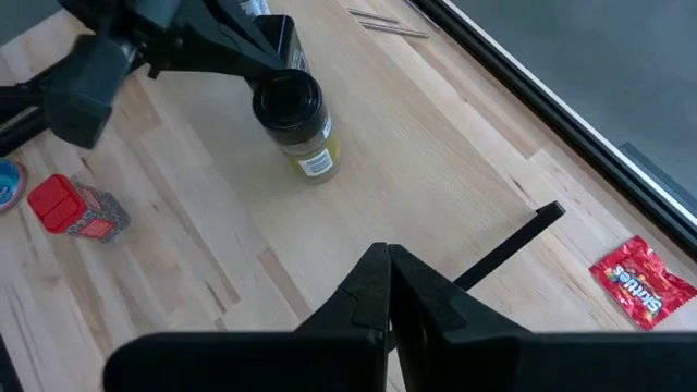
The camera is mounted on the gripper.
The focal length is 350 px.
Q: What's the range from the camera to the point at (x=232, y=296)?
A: Approximately 17 in.
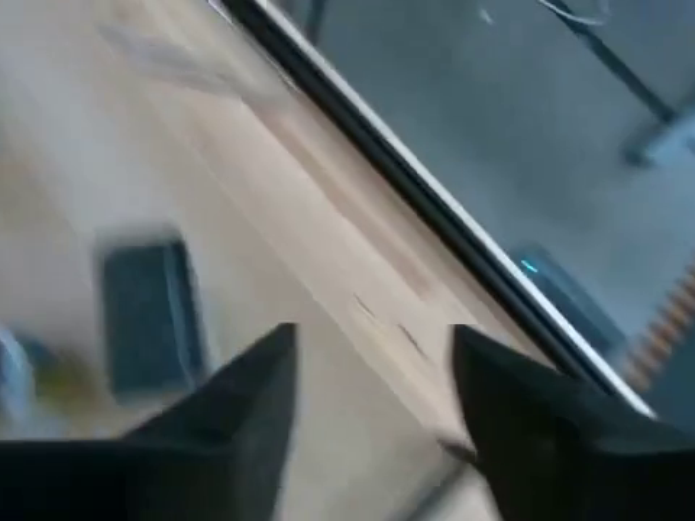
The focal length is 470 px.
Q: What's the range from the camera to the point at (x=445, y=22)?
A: Approximately 61 in.
